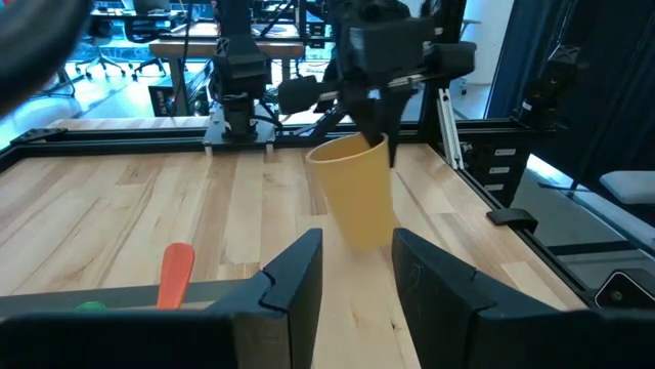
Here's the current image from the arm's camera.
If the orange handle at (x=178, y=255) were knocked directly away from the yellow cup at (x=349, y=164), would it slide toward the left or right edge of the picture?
Left

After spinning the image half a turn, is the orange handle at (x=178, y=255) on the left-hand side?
No

